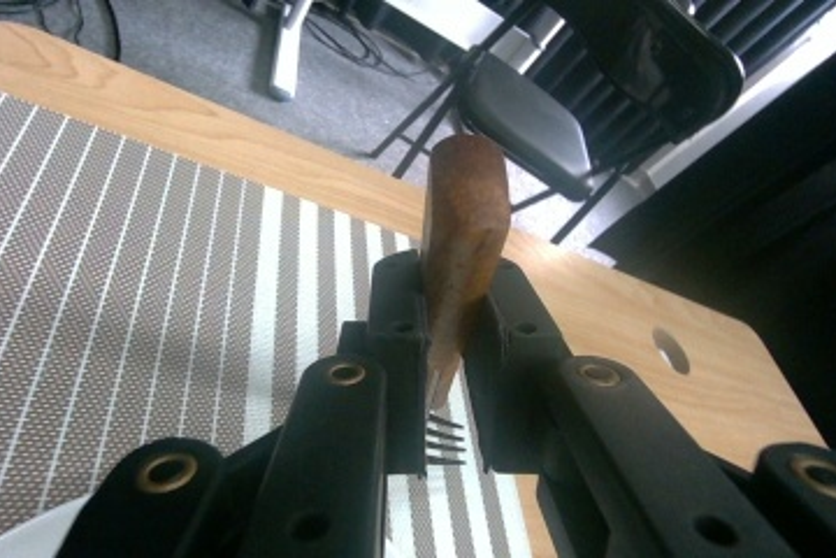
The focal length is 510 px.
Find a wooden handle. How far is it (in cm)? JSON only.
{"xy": [467, 205], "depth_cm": 7.8}
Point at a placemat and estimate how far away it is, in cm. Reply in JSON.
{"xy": [133, 287], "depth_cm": 21.7}
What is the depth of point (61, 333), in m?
0.191
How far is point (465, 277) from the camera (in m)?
0.085
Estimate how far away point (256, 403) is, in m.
0.218
